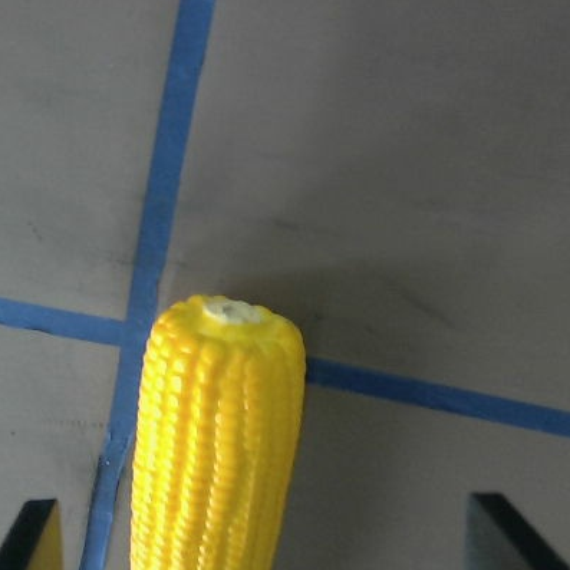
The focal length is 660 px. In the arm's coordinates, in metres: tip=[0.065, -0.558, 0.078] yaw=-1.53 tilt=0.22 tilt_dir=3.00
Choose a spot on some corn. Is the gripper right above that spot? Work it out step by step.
Corn: pixel (223, 375)
Going straight down, the gripper lands at: (253, 431)
Error right in the picture ≈ -0.008 m
Error up in the picture ≈ 0.016 m
Picture right, in the arm's axes = (cos(yaw), sin(yaw)) = (cos(-1.53), sin(-1.53)) = (0.041, -0.999)
Picture up, in the arm's axes = (-sin(yaw), cos(yaw)) = (0.999, 0.041)
Move = error right × picture right + error up × picture up = -0.008 × (0.041, -0.999) + 0.016 × (0.999, 0.041) = (0.016, 0.009) m
Target = tip + move = (0.065, -0.558) + (0.016, 0.009) = (0.081, -0.549) m
Length of the move = √(0.016² + 0.009²) = 0.018 m
Lined up (within 0.02 m)? 0.018 < 0.02, so yes
